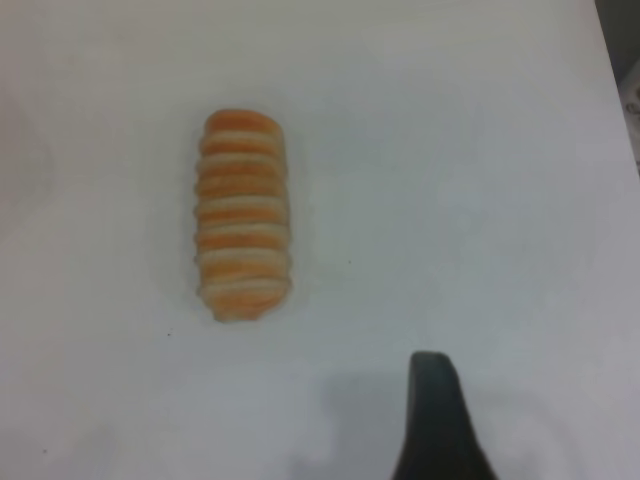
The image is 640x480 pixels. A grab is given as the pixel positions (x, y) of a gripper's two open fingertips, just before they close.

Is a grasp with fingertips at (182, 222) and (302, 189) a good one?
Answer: Yes

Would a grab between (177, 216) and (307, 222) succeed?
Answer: Yes

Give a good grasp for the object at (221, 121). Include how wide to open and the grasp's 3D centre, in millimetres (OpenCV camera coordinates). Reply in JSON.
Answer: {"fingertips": [[179, 219], [304, 216]], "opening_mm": 85, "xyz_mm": [-50, -19, 421]}

